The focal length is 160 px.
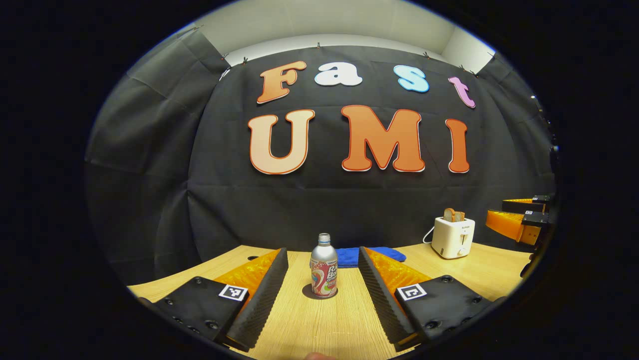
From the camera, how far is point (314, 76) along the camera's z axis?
663 millimetres

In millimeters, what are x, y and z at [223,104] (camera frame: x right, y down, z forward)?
(-569, -539, 722)

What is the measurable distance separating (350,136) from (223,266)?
29.90 inches

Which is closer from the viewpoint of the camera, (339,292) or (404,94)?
(339,292)

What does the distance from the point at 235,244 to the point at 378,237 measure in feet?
2.275

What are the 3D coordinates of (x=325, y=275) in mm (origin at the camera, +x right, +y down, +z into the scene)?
(14, 231, 300)

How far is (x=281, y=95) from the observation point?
67.8 centimetres

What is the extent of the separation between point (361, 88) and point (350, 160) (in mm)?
431

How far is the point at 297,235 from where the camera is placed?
25.77 inches

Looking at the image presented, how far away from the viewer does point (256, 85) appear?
27.99 inches

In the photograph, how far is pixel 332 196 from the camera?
2.072 feet

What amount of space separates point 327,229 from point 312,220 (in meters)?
0.074

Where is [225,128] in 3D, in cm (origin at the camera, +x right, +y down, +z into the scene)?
(-50.1, -33.8, 70.9)

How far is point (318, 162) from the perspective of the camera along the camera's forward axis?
25.29 inches

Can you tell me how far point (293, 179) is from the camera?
2.143 ft

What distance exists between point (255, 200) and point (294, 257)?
330mm

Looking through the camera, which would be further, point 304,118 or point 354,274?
point 304,118

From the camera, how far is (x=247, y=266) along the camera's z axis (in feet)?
0.337

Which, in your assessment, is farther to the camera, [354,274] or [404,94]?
[404,94]

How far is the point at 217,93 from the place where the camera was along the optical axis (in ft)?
2.412

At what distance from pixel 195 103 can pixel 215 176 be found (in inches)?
22.20
